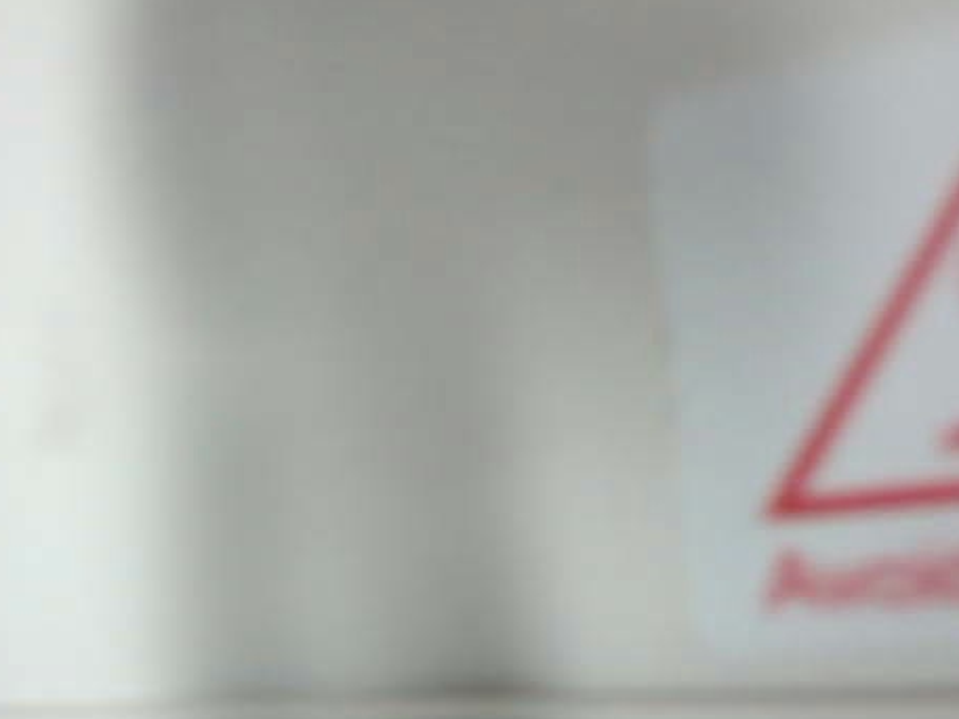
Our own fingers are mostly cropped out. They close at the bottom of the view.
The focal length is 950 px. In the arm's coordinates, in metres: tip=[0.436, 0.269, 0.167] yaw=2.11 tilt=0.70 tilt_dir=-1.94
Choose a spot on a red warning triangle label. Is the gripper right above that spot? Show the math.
Red warning triangle label: pixel (939, 377)
Spot straight below the gripper: (436, 704)
Error right in the image ≈ 0.058 m
Error up in the image ≈ 0.025 m
Image right, in the arm's axes = (cos(yaw), sin(yaw)) = (cos(2.11), sin(2.11)) = (-0.513, 0.858)
Image up, in the arm's axes = (-sin(yaw), cos(yaw)) = (-0.858, -0.513)
Move = error right * image right + error up * image up = 0.058 * (-0.513, 0.858) + 0.025 * (-0.858, -0.513) = (-0.051, 0.037) m
Target = tip + move = (0.436, 0.269) + (-0.051, 0.037) = (0.385, 0.306) m
Length of the move = sqrt((-0.051)^2 + 0.037^2) = 0.063 m
Lined up (within 0.02 m)? 0.063 >= 0.02, so no
